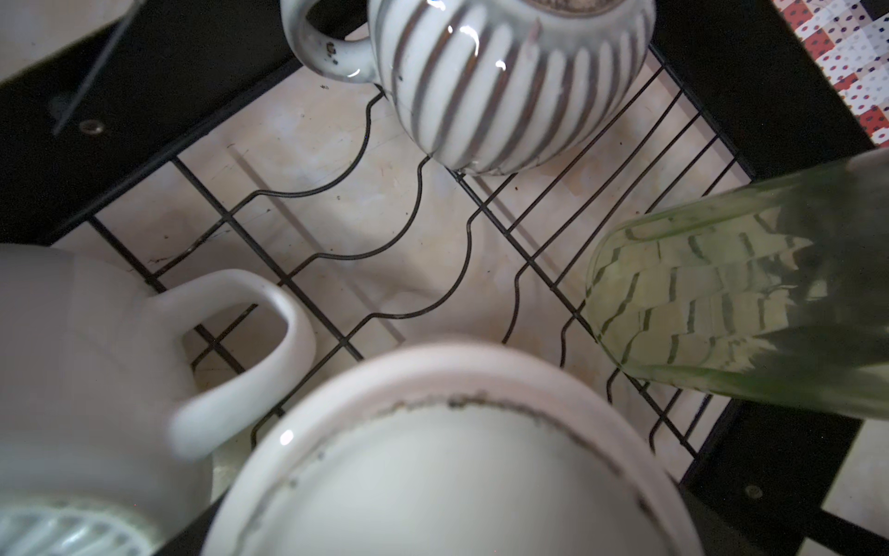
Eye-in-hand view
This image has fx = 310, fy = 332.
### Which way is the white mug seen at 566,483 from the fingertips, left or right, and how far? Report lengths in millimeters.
right by 20

